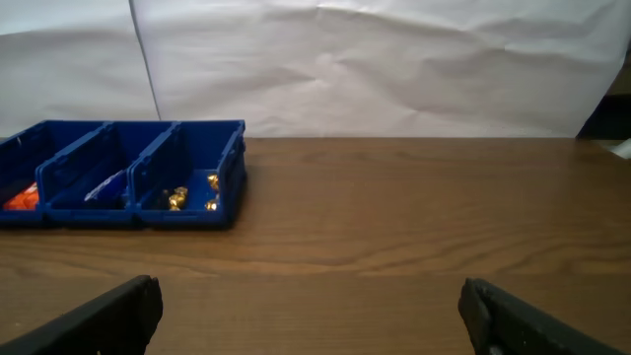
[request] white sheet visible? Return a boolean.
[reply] True
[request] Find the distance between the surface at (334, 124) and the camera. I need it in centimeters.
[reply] Close to 58.7cm.
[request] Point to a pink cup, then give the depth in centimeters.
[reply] I can't find the pink cup in this picture.
